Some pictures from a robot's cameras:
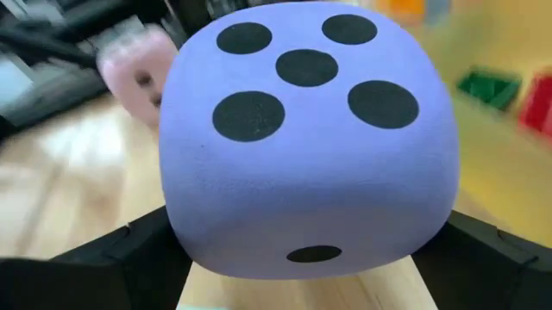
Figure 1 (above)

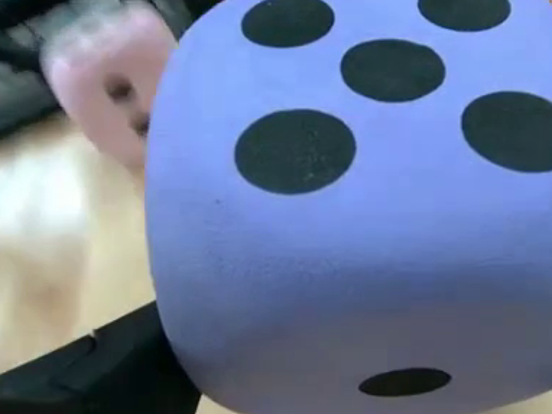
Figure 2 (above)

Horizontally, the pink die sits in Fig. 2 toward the left.
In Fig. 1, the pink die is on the left.
